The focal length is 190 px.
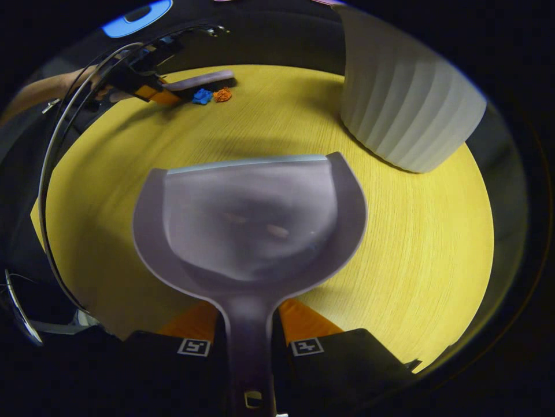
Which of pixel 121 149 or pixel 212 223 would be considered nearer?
pixel 212 223

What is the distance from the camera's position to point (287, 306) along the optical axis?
4.38 inches

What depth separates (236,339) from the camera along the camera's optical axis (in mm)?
79

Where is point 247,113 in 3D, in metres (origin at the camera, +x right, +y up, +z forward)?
(-0.039, 0.164, 0.245)

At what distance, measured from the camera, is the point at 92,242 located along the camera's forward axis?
0.155 meters

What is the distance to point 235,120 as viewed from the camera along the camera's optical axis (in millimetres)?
238

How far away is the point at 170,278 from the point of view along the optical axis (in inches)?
4.39

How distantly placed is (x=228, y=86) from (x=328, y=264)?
15.48 inches

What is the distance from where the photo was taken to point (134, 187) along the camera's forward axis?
0.191 metres

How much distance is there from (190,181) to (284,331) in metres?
0.172

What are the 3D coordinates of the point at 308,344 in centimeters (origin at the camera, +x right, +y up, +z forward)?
(1.8, -7.0, 6.3)

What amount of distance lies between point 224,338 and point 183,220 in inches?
5.09

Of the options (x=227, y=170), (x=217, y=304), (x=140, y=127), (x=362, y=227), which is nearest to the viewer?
(x=217, y=304)

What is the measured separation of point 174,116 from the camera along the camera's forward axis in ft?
0.835

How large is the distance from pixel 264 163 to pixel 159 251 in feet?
0.449

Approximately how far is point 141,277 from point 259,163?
0.608 feet

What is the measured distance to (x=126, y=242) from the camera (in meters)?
0.159

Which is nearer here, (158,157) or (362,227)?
(362,227)

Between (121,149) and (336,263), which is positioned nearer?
(336,263)

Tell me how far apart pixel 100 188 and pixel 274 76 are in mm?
430

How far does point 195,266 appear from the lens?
14.4 centimetres

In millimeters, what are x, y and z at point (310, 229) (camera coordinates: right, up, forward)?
(29, -21, 162)

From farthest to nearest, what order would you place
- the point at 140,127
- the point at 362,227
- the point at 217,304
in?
the point at 140,127 → the point at 362,227 → the point at 217,304
